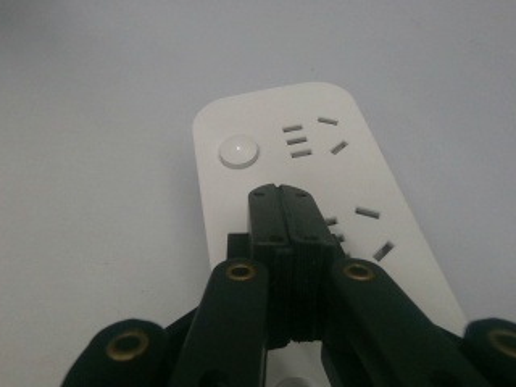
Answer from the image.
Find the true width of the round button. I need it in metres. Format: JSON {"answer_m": 0.014}
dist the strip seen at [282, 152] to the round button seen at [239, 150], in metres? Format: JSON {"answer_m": 0.017}
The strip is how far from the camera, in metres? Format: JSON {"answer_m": 0.134}
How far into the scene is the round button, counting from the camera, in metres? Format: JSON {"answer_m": 0.134}
